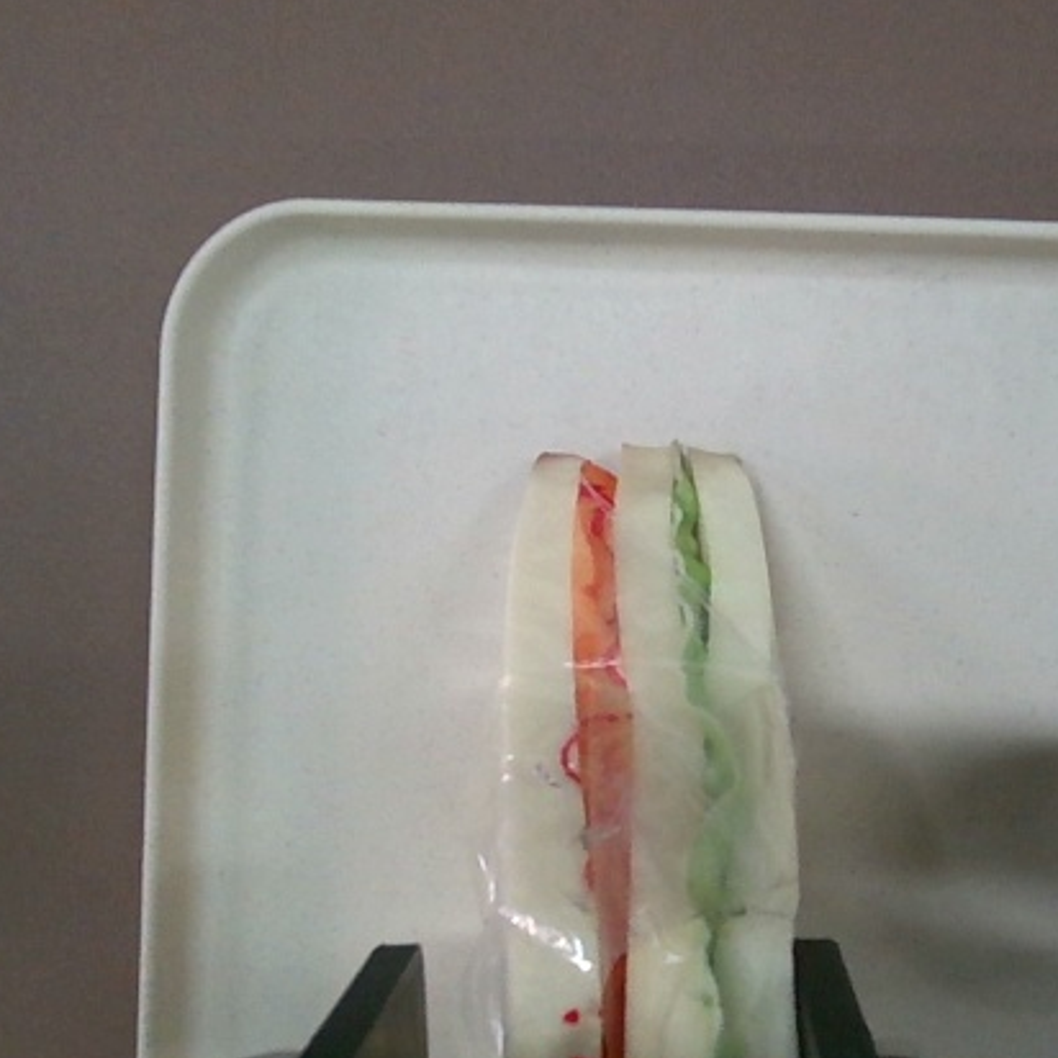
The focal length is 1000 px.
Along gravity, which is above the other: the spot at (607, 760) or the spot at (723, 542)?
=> The spot at (607, 760)
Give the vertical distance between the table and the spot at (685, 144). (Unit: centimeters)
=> 0.0 cm
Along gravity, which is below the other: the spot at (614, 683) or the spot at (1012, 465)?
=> The spot at (1012, 465)
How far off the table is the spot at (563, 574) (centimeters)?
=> 6.5 cm
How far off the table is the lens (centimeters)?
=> 22.1 cm
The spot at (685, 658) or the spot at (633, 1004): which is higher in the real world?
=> The spot at (633, 1004)
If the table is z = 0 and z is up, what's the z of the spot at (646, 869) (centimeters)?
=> 9.4 cm
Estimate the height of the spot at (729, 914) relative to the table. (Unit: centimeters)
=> 9.3 cm
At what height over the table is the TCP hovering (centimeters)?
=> 6.5 cm
